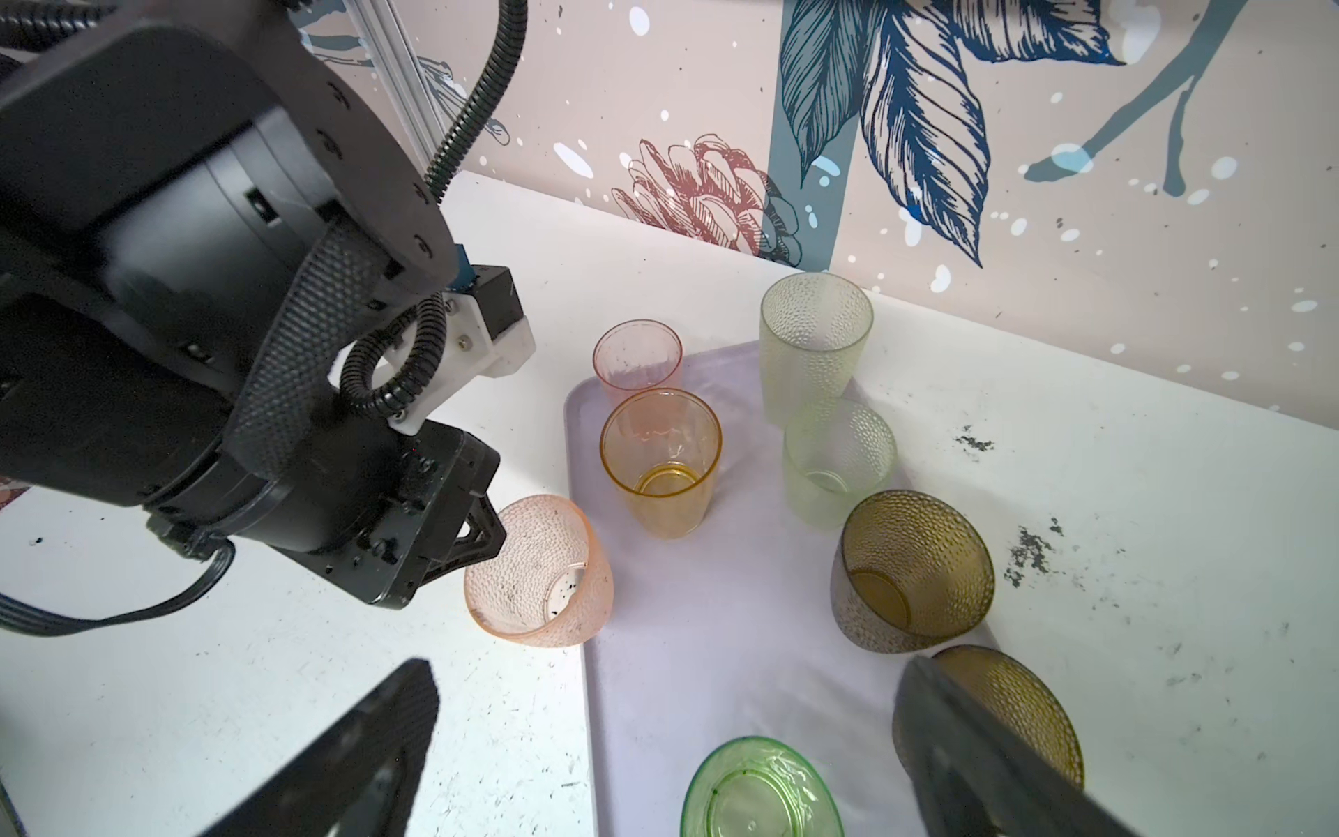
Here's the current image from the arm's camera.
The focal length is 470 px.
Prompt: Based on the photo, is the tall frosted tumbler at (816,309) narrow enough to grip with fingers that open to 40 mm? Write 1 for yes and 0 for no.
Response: 0

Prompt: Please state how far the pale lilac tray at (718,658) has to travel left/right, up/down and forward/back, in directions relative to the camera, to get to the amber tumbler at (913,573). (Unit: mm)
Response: right by 131 mm, up by 57 mm, back by 8 mm

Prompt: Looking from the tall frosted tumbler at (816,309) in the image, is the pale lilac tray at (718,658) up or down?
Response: down

